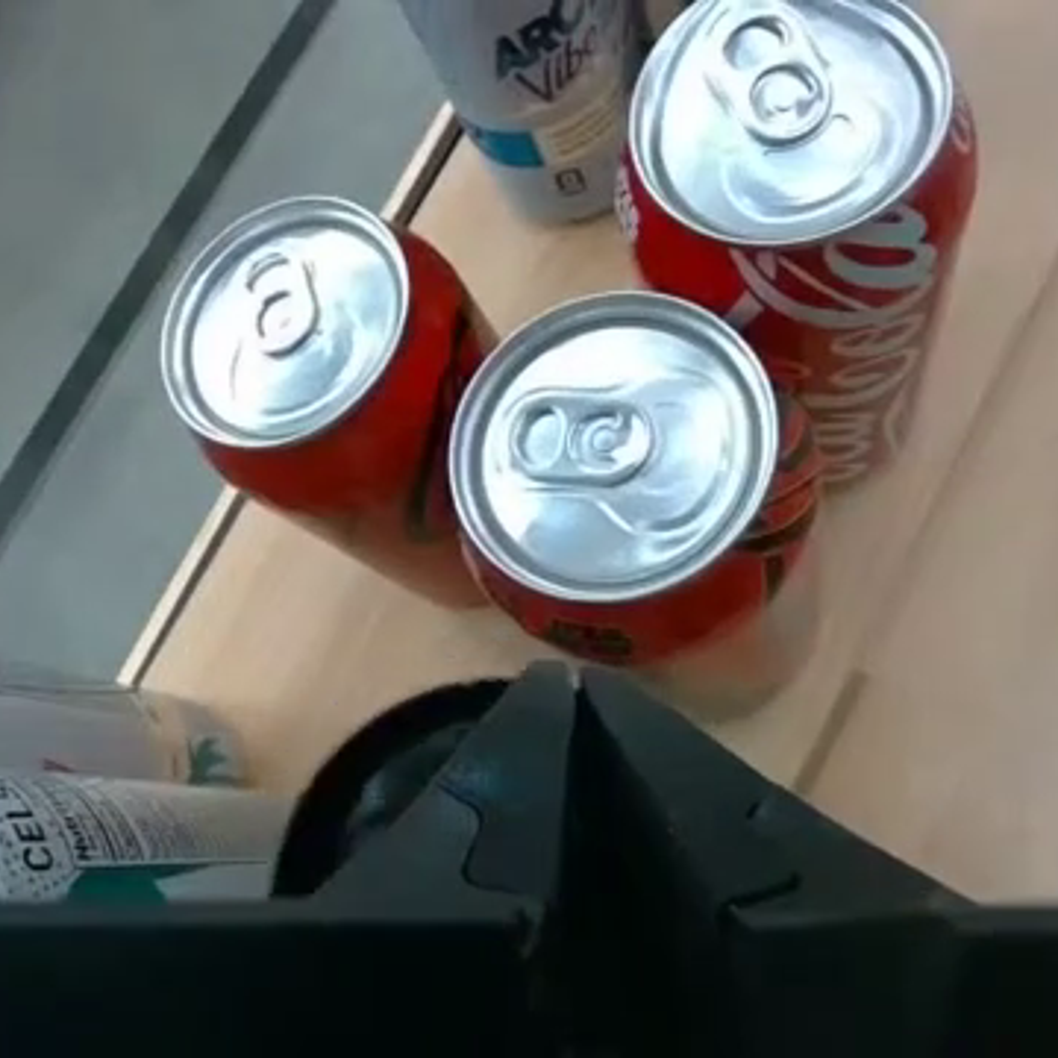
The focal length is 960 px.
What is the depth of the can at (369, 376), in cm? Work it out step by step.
True size ≈ 5.8 cm
Opposite edges: (289, 512), (441, 257)
Size in the image = √((441 − 289)² + (512 − 257)²) = 297 px
Distance = focal length × true size ÷ size in the image = 960 × 5.8 ÷ 297 = 18.7 cm
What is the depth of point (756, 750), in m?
0.247
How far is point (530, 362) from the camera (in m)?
0.162
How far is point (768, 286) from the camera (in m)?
0.159
